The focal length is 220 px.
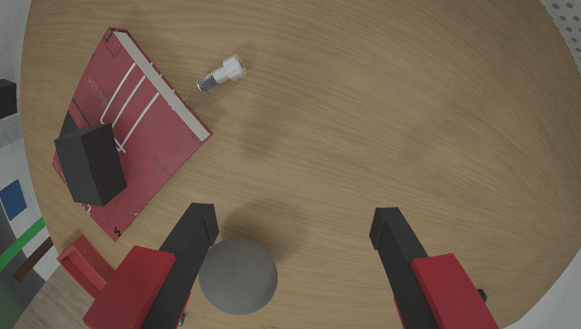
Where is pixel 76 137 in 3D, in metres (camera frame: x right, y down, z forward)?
(-0.141, -0.018, 0.098)

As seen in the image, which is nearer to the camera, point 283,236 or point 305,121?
point 305,121

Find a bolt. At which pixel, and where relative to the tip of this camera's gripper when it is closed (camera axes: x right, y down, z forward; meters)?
(223, 73), offset (-0.043, -0.090, -0.002)

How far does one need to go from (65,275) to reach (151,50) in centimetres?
208.7

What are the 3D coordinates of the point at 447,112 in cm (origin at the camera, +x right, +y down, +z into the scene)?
(12.4, -4.1, 14.2)

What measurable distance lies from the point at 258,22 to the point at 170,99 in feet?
0.256

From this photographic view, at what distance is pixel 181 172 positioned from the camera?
166 millimetres

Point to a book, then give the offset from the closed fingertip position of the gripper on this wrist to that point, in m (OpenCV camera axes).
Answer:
[136,124], offset (-0.109, -0.062, 0.001)

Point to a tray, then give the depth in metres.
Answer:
(82, 269), 0.248 metres

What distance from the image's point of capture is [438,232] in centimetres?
18.9

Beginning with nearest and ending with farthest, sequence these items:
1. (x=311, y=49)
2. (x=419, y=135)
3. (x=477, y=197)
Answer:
(x=311, y=49) → (x=419, y=135) → (x=477, y=197)

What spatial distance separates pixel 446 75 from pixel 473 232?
0.615ft

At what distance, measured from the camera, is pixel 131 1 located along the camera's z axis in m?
0.109

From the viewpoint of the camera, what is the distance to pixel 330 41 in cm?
12.7

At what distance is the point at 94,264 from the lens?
20.8 cm

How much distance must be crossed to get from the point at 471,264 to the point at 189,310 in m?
0.413

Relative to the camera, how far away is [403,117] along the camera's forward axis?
0.478ft

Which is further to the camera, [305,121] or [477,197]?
[477,197]

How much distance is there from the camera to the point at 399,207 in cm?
17.6

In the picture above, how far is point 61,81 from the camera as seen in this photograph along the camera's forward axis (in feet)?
0.425

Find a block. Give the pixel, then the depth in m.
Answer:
(91, 164), 0.108 m

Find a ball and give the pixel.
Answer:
[238, 276]
